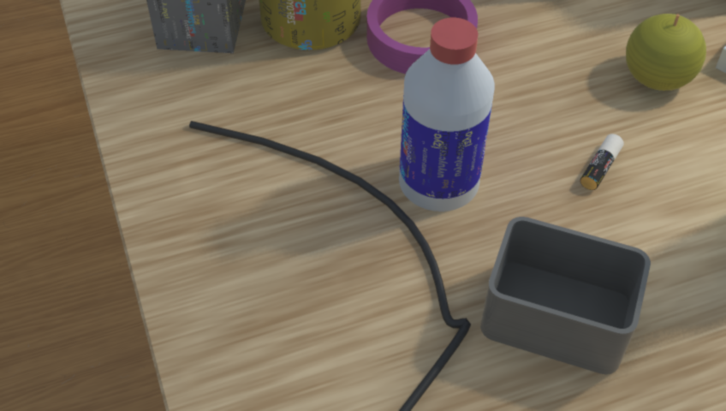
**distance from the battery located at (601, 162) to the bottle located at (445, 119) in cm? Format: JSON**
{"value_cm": 15.4}

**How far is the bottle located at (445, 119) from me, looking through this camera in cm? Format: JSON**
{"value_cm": 63.5}

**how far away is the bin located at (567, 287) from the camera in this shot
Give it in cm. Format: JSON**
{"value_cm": 66.8}

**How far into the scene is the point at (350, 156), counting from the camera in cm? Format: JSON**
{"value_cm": 74.5}

